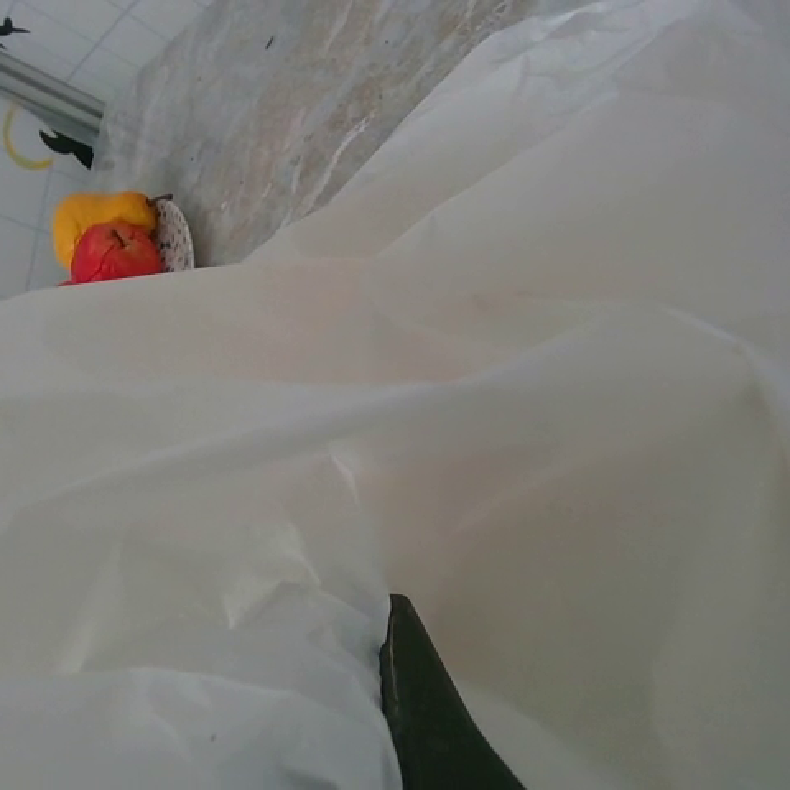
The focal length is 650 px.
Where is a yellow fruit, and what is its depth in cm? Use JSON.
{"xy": [104, 213], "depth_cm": 47.5}
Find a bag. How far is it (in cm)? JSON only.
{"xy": [524, 413], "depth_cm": 18.7}
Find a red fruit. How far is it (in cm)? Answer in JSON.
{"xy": [116, 254], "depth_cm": 44.5}
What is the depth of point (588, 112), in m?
0.217
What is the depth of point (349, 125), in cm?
34.3
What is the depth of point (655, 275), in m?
0.191
